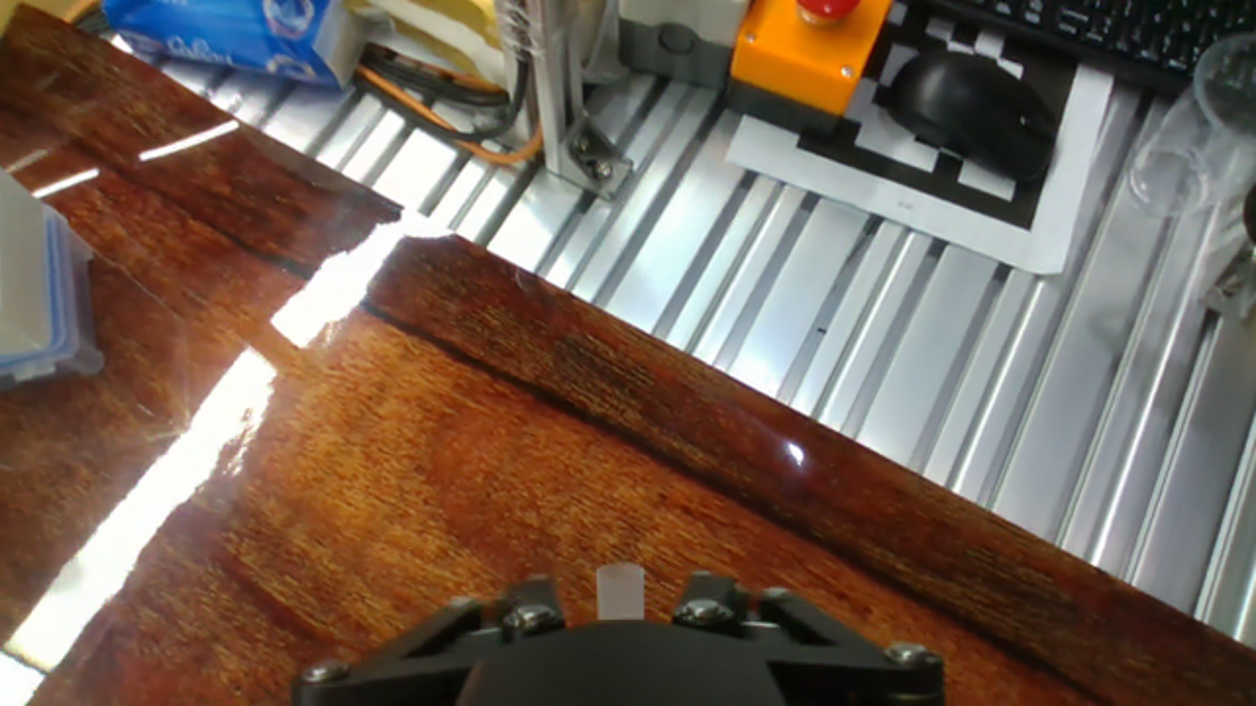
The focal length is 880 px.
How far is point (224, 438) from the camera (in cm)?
47.7
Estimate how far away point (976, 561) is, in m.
0.468
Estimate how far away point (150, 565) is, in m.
0.454
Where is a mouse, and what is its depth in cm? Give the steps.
Location: (970, 108)
Endpoints: (897, 75), (1054, 141)
Size in pixels = √((1054 - 897)² + (141 - 75)²) = 170 px
Physical size ≈ 10.2 cm
Distance = focal length · physical size / size in pixels = 880 · 10.2 / 170 = 52.8 cm
